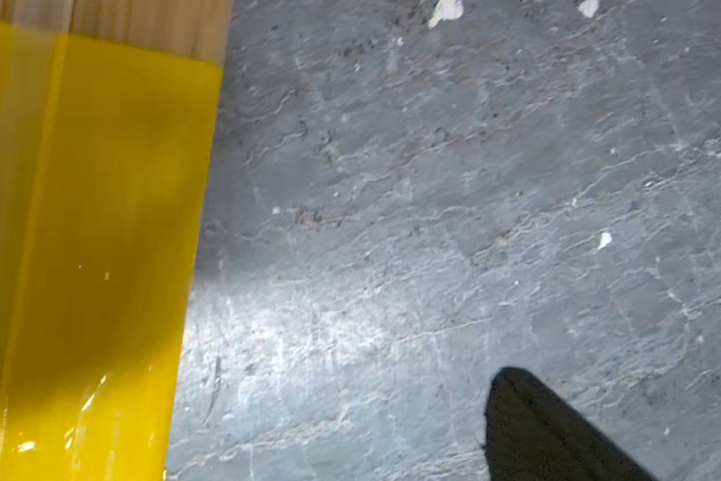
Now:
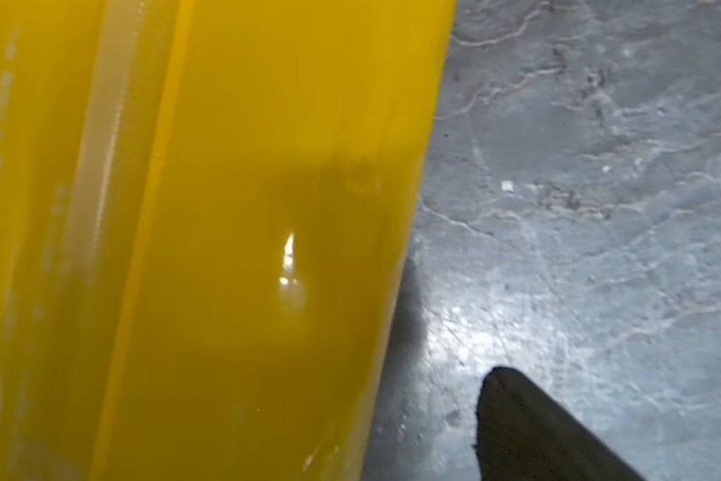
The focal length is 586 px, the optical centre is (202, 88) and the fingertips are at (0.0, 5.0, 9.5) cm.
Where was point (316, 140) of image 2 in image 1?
[131, 205]
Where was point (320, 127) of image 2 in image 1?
[134, 197]
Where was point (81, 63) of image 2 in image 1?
out of view
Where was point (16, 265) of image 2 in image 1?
out of view
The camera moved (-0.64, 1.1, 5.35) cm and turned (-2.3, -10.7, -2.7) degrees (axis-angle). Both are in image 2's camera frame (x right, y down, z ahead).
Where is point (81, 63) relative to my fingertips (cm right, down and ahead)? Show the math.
In image 1: out of view, so can't triangulate
Depth ≈ 7.8 cm
Right of the camera = (x - centre x) · depth / focal length = (81 - 202) · 7.8 / 586 = -1.6 cm
Down from the camera = (y - centre y) · depth / focal length = (63 - 88) · 7.8 / 586 = -0.3 cm
Offset = (right, down, depth) - fingertips = (-1.6, -0.3, 7.8) - (0.0, 5.0, 9.5) = (-1.6, -5.3, -1.7) cm
Between the fingers? no
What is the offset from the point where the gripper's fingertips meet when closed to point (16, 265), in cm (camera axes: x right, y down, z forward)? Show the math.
In image 1: out of view, so can't triangulate
Depth ≈ 7.9 cm
Right of the camera ≈ -2.5 cm
Down from the camera ≈ 2.2 cm
Offset = (right, down, depth) - fingertips = (-2.5, 2.2, 7.9) - (0.0, 5.0, 9.5) = (-2.5, -2.8, -1.6) cm
Between the fingers? no
